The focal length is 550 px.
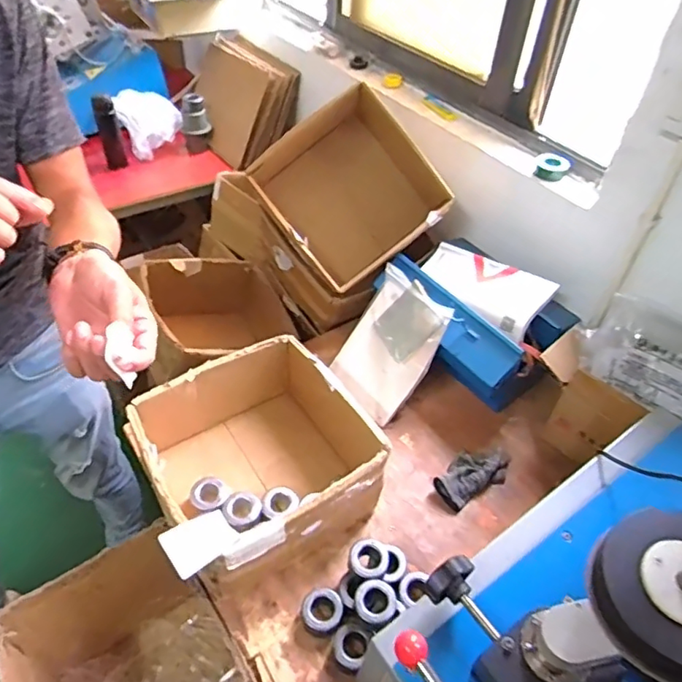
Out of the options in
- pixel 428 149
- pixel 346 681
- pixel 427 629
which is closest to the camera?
pixel 427 629

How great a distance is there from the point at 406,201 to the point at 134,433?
719mm

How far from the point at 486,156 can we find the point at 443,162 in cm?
10.3

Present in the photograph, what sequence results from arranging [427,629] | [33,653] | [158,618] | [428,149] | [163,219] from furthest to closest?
1. [163,219]
2. [428,149]
3. [158,618]
4. [33,653]
5. [427,629]

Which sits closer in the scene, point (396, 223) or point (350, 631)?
point (350, 631)

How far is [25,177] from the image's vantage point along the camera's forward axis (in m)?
0.683

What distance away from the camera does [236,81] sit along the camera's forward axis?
1.637 meters

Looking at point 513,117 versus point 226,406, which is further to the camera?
point 513,117

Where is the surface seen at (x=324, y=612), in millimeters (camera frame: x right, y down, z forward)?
(-25, 414, 834)

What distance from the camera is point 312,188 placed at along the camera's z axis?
1254mm

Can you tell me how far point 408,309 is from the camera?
1.067 meters

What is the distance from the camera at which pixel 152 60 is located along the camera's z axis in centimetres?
181.2

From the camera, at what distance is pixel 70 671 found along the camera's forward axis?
99.5cm

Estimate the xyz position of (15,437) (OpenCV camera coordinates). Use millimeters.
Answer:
(-900, 268, 1516)

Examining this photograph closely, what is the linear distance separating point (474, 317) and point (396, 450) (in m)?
0.296

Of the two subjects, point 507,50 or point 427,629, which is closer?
point 427,629

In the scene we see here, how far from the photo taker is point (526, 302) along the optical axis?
1025 mm

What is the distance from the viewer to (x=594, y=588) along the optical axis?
19.62 inches

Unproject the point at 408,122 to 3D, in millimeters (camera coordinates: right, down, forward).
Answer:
(154, -497, 1247)

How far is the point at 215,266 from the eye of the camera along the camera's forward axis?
1.438 meters

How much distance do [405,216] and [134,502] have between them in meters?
0.931

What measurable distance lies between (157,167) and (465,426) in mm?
1224

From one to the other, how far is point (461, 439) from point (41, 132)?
0.883 metres
